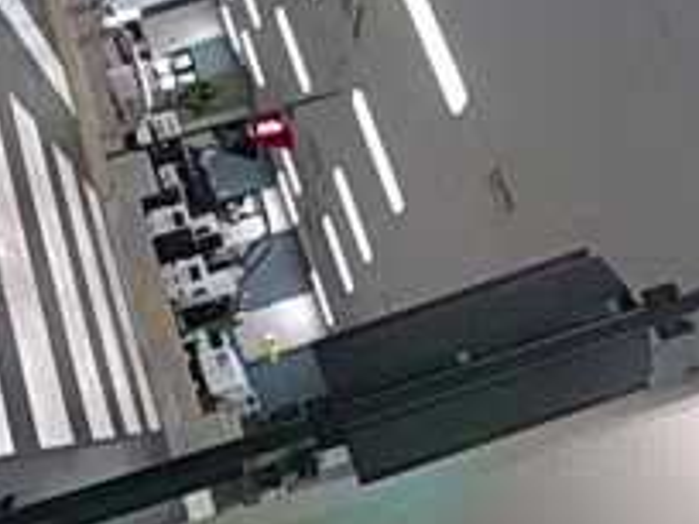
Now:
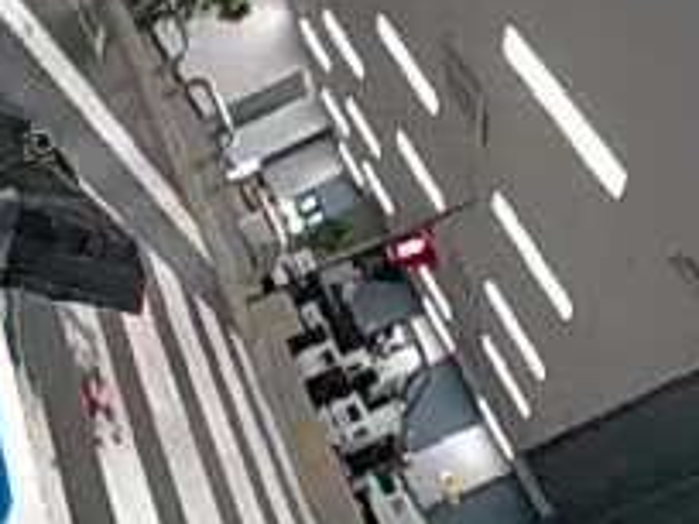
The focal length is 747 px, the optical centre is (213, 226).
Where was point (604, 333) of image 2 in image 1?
[426, 232]
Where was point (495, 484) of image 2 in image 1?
[313, 347]
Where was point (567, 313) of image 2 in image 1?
[398, 208]
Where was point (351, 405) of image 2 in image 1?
[193, 265]
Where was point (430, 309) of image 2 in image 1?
[282, 184]
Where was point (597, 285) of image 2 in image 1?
[426, 190]
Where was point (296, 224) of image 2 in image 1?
[167, 80]
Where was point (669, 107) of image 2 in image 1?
[513, 43]
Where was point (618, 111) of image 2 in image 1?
[472, 35]
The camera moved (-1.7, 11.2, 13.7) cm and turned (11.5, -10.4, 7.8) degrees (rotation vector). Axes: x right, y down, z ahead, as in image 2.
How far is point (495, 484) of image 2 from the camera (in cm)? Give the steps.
Match in image 1: (313, 347)
Lens distortion: small
Without the rotation = (313, 347) rotated by (-11.5, 10.4, -7.8) degrees = (494, 491)
Disparity in y = 491 − 484 = 7 px, too small to triangulate
Depth by eye ≈ 979.7 cm
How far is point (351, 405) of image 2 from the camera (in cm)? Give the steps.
Match in image 1: (193, 265)
Lens distortion: small
Without the rotation = (193, 265) rotated by (-11.5, 10.4, -7.8) degrees = (347, 413)
Disparity in y = 413 − 405 = 8 px, too small to triangulate
Depth by eye ≈ 936.8 cm
